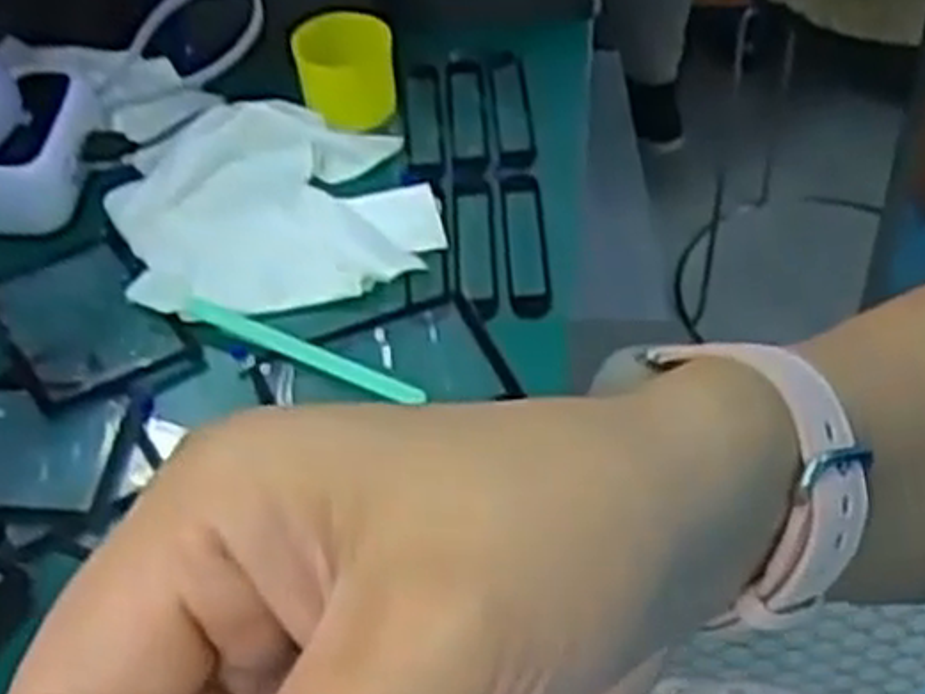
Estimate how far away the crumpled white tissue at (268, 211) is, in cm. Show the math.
Opposite edges: (128, 286), (442, 223)
True span ≈ 12.3 cm
Span in the image = sqrt((442 - 128)^2 + (286 - 223)^2) = 320 px
Focal length ≈ 1320 px
Depth = focal length * true span / span in the image = 1320 * 12.3 / 320 = 50.7 cm
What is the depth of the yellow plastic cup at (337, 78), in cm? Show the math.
Opposite edges: (344, 10), (344, 131)
True span ≈ 5.0 cm
Span in the image = 131 - 10 = 121 px
Depth = focal length * true span / span in the image = 1320 * 5.0 / 121 = 54.5 cm
